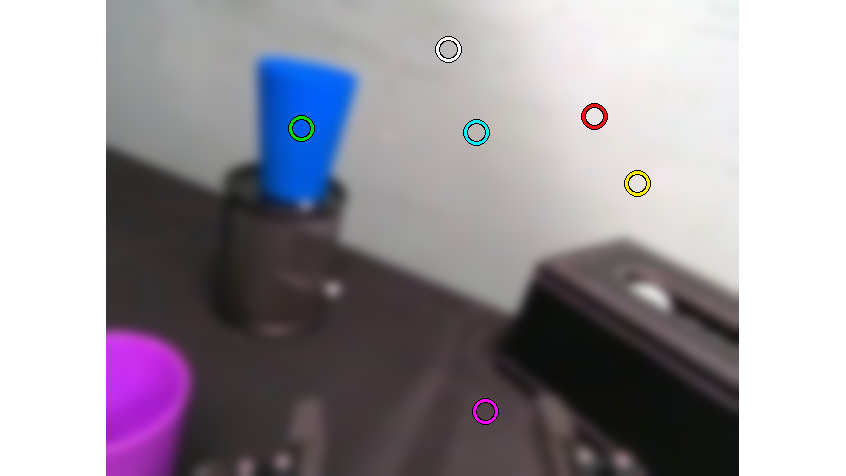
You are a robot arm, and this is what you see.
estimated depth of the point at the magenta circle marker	345 mm
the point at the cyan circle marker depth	695 mm
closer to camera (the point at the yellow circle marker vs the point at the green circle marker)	the point at the green circle marker
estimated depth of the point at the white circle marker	674 mm
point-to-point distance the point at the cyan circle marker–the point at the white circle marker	112 mm
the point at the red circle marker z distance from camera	636 mm
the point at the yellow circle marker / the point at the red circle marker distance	97 mm
